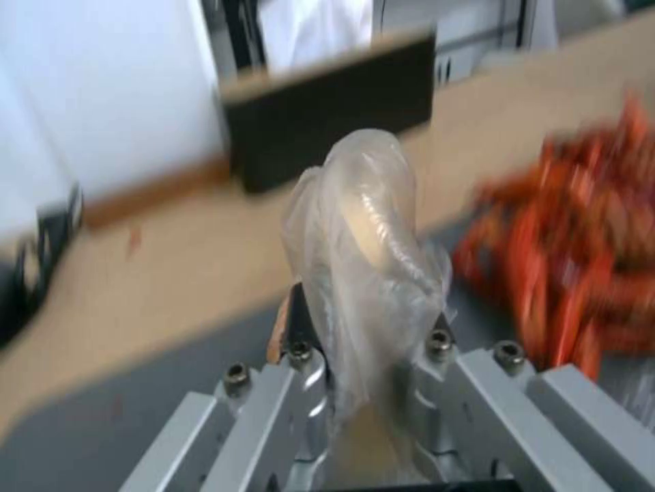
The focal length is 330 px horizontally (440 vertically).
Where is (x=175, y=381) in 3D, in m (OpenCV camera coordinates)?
(-0.086, 0.057, 0.188)

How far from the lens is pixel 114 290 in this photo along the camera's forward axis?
0.26 m

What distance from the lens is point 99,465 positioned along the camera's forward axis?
6.34 inches

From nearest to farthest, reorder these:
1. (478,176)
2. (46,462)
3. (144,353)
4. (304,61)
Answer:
(46,462)
(144,353)
(478,176)
(304,61)

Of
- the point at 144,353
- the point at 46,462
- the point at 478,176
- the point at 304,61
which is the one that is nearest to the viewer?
the point at 46,462

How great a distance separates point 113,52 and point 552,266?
361 millimetres

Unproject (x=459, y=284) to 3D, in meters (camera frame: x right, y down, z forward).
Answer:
(0.080, 0.016, 0.197)

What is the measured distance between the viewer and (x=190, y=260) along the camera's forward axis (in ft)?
0.90

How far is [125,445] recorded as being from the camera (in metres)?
0.17

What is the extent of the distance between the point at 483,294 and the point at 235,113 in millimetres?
217

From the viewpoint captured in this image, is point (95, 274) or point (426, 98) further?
point (426, 98)

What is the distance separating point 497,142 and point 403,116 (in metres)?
0.09

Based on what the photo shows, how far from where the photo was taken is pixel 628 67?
39.2cm

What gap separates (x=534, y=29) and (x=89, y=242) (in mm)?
3022

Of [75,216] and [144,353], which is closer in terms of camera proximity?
[144,353]

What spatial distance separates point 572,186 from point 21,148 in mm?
466

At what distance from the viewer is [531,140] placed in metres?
0.31

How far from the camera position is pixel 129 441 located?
0.550 ft

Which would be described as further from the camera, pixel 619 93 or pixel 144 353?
pixel 619 93

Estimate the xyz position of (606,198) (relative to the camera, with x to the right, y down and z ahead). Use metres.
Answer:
(0.155, -0.021, 0.181)

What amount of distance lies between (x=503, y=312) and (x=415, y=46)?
232 millimetres

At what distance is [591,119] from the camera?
0.32 m

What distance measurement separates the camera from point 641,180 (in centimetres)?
19.8
